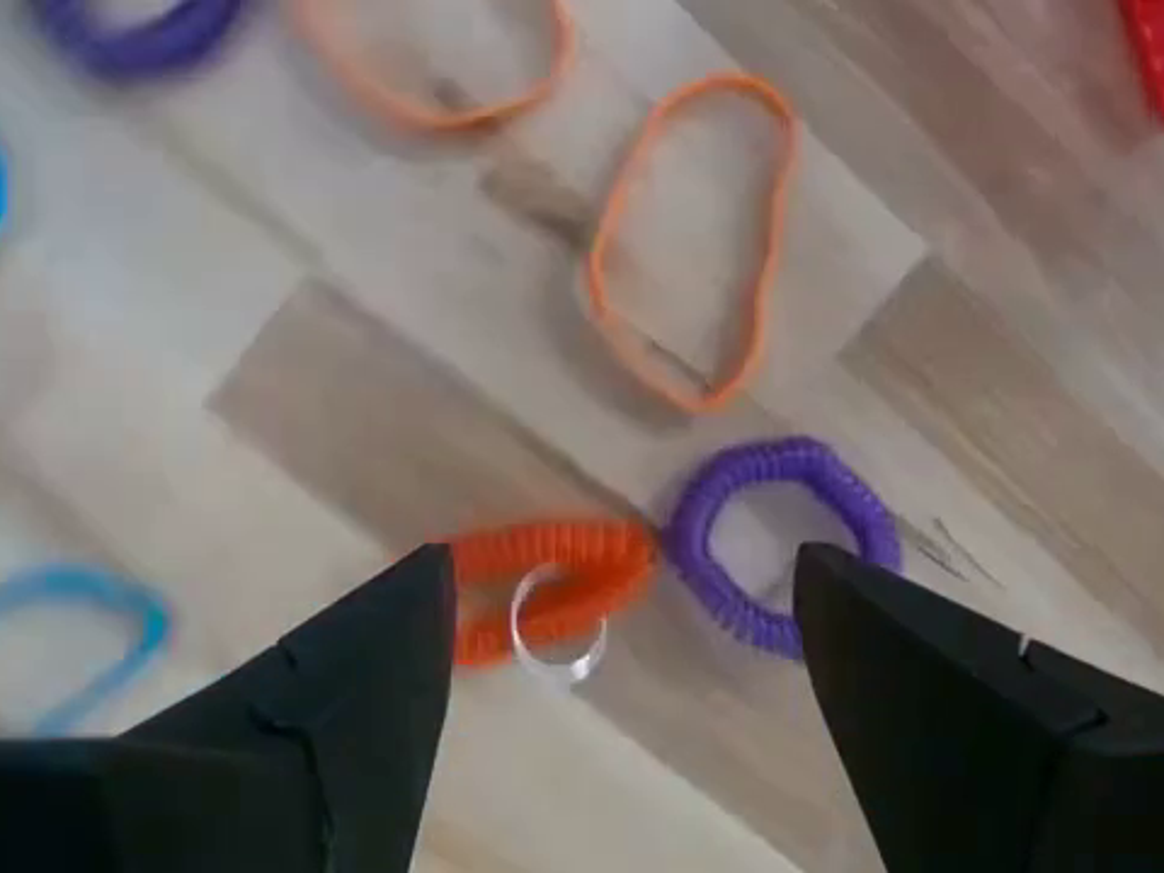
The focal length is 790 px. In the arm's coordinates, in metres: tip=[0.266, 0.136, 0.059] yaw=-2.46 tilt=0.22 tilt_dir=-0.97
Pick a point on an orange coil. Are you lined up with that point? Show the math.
Orange coil: pixel (549, 583)
Going straight down, the gripper lands at: (608, 470)
Gap right in the image ≈ -0.015 m
Gap up in the image ≈ -0.024 m
Image right, in the arm's axes = (cos(yaw), sin(yaw)) = (cos(-2.46), sin(-2.46)) = (-0.777, -0.630)
Image up, in the arm's axes = (-sin(yaw), cos(yaw)) = (0.630, -0.777)
Move = gap right × image right + gap up × image up = -0.015 × (-0.777, -0.630) + (-0.024) × (0.630, -0.777) = (-0.003, 0.028) m
New position = tip + move = (0.266, 0.136) + (-0.003, 0.028) = (0.263, 0.164) m
Length of the move = √((-0.003)² + 0.028²) = 0.028 m
Lined up (within 0.02 m)? 0.028 ≥ 0.02, so no
